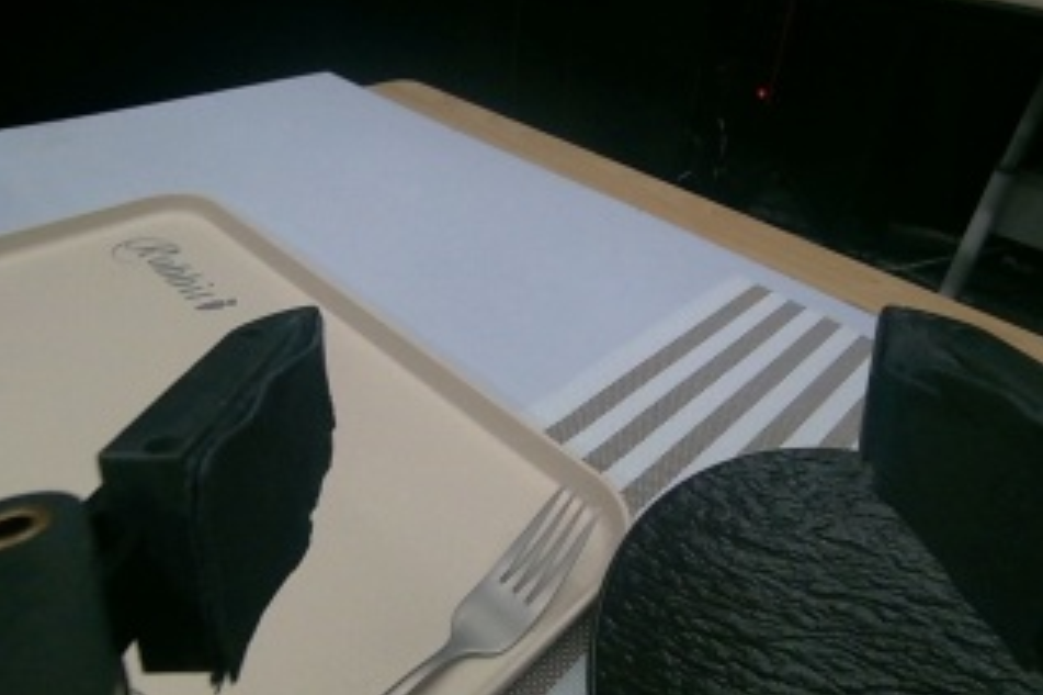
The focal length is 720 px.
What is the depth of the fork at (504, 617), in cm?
25.1
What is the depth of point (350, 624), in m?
0.234
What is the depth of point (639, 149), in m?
1.652
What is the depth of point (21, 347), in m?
0.335
